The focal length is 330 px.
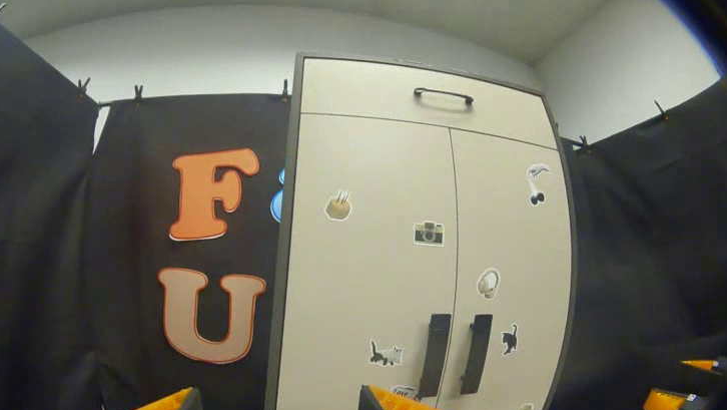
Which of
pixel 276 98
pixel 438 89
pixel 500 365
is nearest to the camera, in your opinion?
pixel 500 365

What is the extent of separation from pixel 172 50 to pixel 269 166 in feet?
3.915

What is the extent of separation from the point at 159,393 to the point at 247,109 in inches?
47.32

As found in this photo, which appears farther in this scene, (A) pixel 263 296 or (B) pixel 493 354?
(A) pixel 263 296

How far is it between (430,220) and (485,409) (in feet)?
1.239

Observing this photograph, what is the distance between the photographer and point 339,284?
0.445 meters

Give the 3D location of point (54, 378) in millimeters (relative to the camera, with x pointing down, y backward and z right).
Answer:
(516, -415, -779)

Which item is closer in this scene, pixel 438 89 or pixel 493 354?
pixel 493 354

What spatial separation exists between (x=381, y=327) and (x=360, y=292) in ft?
0.217

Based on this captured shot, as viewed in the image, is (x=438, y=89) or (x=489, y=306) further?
(x=438, y=89)

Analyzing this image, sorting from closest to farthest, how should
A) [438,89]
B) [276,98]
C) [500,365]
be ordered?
[500,365], [438,89], [276,98]

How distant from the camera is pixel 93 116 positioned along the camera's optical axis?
0.856 meters

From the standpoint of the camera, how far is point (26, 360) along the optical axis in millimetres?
344

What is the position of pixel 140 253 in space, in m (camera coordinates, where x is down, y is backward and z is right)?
(0.161, -0.809, -0.685)

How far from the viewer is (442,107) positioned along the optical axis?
592mm

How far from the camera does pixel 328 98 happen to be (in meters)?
0.567

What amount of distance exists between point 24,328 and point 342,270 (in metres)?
0.797

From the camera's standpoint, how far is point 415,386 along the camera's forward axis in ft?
1.356

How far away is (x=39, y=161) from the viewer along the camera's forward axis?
1.799ft

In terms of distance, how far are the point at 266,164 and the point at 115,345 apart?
0.831m

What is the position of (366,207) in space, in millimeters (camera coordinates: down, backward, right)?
(3, -486, 4)

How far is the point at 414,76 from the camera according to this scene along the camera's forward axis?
605 mm

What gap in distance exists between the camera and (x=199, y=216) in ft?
2.913
